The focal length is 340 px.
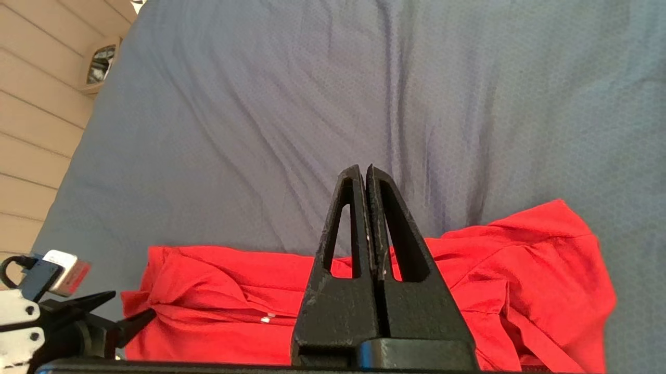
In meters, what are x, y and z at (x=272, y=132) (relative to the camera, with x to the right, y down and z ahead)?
(-0.095, -0.085, 0.513)

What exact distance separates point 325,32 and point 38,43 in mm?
1257

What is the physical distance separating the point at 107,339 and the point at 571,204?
50.2cm

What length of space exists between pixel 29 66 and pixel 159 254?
3.997 feet

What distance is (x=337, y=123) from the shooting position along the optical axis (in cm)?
48.6

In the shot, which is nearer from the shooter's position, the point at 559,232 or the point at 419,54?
the point at 559,232

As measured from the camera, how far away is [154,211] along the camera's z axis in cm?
53.1

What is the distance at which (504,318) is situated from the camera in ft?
1.019

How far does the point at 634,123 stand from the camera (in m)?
0.370

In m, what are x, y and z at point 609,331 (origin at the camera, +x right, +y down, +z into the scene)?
(0.256, 0.134, 0.311)

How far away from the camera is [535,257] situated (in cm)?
32.7

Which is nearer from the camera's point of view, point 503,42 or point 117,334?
point 117,334

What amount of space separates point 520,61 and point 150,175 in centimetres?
58.3

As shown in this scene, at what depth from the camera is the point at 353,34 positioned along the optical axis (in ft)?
1.754

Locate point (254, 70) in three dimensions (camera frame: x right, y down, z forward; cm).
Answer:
(-13.7, -20.0, 57.0)

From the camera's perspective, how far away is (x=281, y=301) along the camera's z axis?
1.353 feet

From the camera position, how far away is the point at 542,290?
313 millimetres

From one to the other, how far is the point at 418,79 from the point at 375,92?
0.202ft

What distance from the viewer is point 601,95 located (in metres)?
0.392

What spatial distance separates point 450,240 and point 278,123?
0.305 meters
